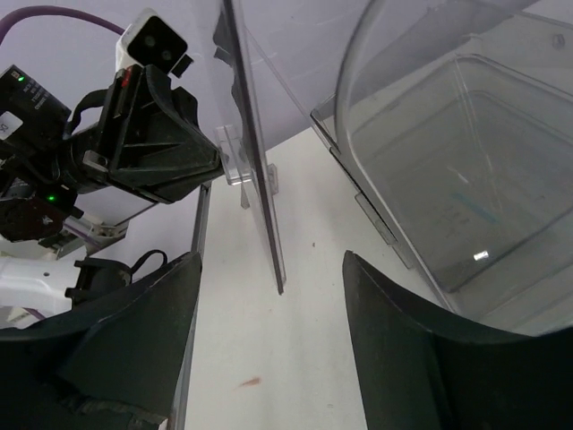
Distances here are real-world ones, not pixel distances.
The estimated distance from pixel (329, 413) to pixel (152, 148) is 29.8 centimeters.
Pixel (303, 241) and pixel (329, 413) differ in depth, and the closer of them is pixel (329, 413).
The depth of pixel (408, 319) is 7.8 centimeters.
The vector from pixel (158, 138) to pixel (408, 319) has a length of 23.0 centimeters.
